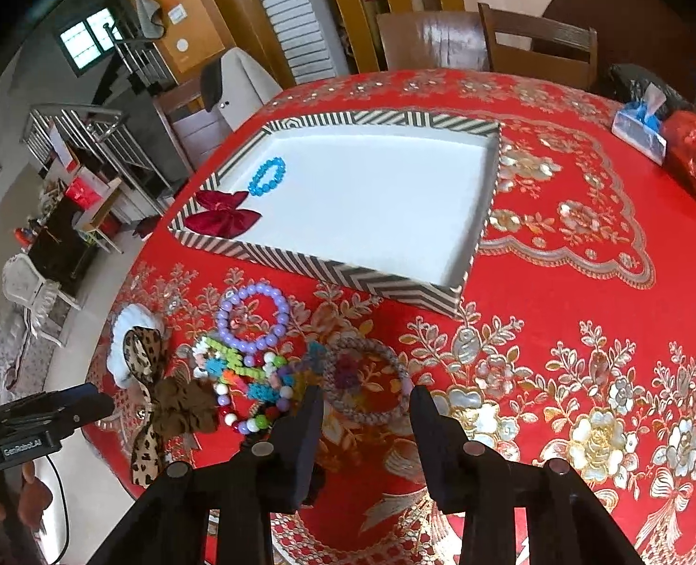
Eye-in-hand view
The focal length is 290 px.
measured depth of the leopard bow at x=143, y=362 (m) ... 0.202
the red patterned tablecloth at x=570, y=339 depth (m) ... 0.156
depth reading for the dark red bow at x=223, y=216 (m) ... 0.282
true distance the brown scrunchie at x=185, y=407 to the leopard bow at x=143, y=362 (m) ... 0.061
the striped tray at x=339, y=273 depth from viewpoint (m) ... 0.203
